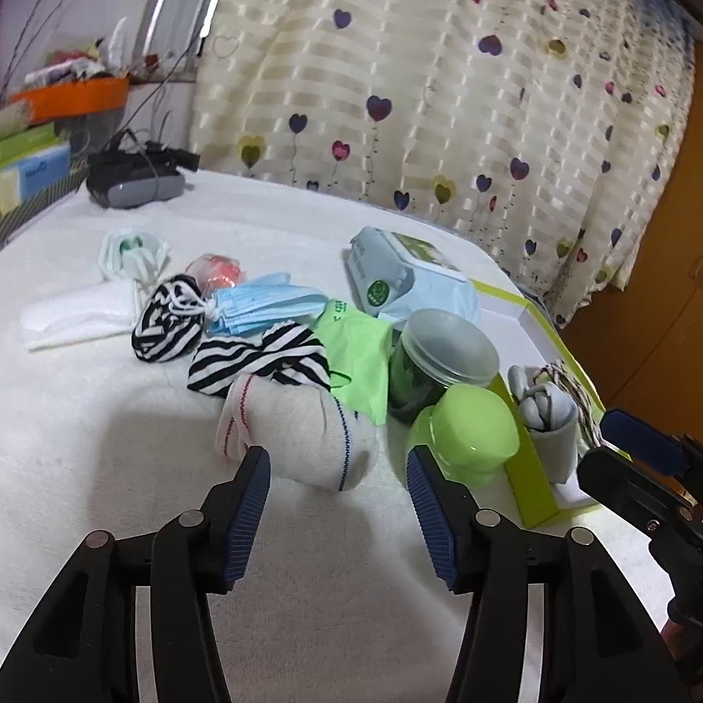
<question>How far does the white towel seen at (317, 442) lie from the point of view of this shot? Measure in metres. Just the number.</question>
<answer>0.153</answer>
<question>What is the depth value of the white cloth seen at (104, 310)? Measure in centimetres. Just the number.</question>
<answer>19.4</answer>
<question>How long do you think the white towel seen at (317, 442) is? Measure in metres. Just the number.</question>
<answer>0.079</answer>
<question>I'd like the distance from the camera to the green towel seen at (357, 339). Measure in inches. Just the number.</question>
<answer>9.0</answer>
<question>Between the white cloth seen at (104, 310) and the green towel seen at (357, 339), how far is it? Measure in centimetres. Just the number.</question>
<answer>18.5</answer>
